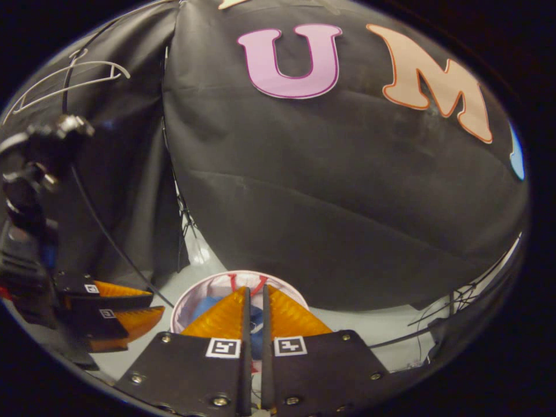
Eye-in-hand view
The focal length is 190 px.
Tell me how far into the scene point (280,271) sits, measured from the camera. Measure in centimetres.
68.9 cm.
please estimate depth for point (330,271)
Measure in centimetres.
60.3 cm.
Give me the range from the camera to point (194,91). Measure in centimetres.
47.9 cm.
For this photo, is point (201,87) or point (376,288) closer to the camera?
Point (201,87).
which one closer to camera, point (160,278) or point (382,134)?
Point (382,134).
